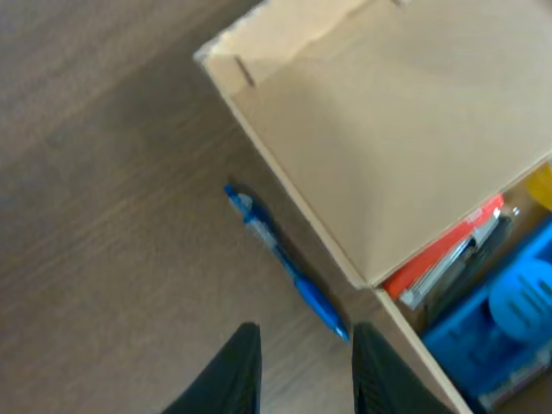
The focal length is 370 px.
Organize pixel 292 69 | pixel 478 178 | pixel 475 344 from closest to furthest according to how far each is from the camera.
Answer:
pixel 478 178, pixel 292 69, pixel 475 344

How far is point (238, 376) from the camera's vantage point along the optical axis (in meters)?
0.068

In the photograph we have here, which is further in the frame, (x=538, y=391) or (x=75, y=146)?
(x=75, y=146)

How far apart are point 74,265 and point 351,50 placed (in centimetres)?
26.4

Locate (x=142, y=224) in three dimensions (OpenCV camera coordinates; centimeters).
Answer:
(-10.4, 1.4, 30.4)

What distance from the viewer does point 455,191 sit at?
0.573ft

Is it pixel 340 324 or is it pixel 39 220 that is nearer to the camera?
pixel 340 324

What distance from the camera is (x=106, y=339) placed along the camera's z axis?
0.994 feet

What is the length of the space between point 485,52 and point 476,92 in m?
0.024

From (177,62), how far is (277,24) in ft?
0.462

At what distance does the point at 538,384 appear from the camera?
230 mm

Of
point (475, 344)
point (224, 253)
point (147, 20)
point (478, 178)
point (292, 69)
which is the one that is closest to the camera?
point (478, 178)

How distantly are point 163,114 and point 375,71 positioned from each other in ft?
0.584

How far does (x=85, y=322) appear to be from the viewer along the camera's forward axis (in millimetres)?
307

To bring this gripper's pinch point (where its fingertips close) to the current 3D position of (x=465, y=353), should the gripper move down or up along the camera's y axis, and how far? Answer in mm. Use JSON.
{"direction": "down", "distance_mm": 67}

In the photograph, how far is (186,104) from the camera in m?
0.304

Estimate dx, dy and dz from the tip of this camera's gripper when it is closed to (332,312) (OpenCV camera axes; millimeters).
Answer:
(34, 43, 175)

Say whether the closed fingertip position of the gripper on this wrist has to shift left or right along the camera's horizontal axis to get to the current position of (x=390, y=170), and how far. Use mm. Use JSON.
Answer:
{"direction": "right", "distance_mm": 50}

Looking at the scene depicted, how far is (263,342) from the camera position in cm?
28.3

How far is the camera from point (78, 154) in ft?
1.036

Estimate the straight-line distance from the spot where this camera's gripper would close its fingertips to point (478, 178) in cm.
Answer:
12.9

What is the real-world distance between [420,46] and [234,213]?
0.173 meters

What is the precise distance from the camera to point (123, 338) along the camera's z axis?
11.85 inches

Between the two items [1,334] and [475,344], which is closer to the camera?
[475,344]

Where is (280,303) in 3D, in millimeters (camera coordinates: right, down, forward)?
(4, 73, 283)

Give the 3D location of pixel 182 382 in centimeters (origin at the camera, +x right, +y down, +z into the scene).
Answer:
(-7.1, 13.4, 29.2)
